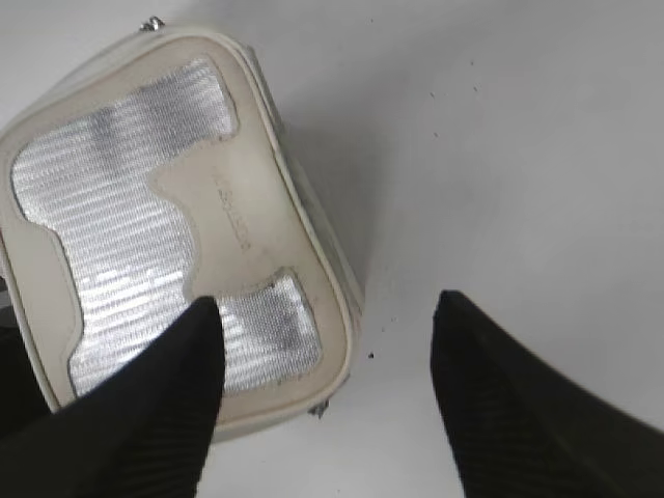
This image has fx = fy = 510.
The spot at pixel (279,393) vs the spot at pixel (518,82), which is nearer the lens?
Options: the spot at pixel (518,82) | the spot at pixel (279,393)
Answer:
the spot at pixel (279,393)
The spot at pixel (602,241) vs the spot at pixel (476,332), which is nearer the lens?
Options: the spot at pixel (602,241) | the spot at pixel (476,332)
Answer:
the spot at pixel (476,332)
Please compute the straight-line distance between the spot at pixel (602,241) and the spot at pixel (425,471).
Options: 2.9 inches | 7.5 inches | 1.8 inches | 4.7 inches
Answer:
7.5 inches
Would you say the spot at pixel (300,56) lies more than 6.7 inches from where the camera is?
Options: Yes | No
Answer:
Yes
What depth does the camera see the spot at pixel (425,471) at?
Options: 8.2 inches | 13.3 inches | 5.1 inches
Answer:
13.3 inches
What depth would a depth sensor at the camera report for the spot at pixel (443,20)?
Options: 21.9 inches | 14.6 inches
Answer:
14.6 inches
